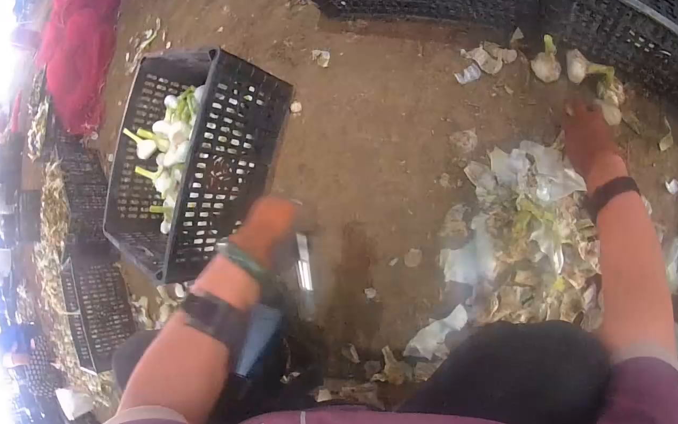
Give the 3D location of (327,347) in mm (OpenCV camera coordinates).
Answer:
(-20, 285, 652)

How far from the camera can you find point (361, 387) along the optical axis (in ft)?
1.91

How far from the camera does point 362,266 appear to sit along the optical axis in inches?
24.33

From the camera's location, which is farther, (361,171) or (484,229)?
(361,171)

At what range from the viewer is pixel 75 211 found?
926mm

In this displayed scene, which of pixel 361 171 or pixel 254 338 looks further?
pixel 361 171

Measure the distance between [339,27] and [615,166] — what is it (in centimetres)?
57.4

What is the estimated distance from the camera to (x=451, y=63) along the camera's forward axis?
521mm

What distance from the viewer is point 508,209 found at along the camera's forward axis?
475 millimetres

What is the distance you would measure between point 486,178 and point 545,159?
11.0cm

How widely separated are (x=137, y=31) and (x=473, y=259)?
1.48m

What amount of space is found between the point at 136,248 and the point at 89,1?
172.4 centimetres

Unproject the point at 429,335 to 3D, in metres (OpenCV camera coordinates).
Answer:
(0.162, 0.214, 0.535)

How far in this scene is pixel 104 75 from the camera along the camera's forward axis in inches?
47.93

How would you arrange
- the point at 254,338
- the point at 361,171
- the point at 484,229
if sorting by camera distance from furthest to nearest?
the point at 361,171 > the point at 484,229 > the point at 254,338

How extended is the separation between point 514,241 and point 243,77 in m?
0.54

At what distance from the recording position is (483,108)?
0.50 m

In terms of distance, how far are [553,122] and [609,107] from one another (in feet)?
0.36

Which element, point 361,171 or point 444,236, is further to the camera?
point 361,171

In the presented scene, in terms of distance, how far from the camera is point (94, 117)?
1.25 m

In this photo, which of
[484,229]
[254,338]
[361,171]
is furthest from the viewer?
[361,171]

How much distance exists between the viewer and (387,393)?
21.76 inches

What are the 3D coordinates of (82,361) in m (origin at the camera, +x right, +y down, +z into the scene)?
(-1.105, 0.655, 0.999)
